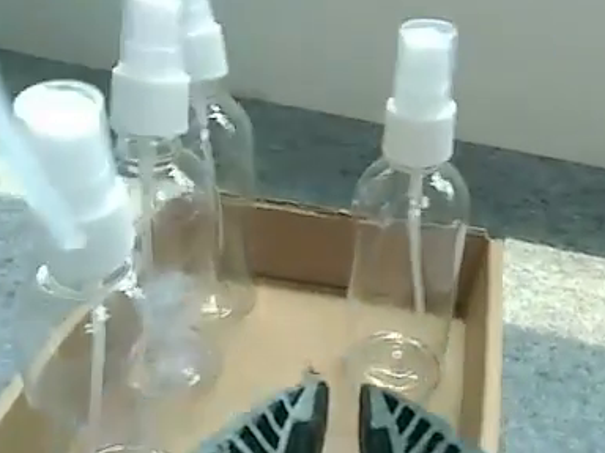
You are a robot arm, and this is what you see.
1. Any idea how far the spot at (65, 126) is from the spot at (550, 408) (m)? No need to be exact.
0.21 m
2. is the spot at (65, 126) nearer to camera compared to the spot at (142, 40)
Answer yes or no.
Yes
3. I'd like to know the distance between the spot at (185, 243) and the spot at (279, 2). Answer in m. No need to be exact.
0.26 m
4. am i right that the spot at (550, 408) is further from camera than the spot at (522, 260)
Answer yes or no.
No
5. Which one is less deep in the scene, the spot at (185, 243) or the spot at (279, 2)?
The spot at (185, 243)
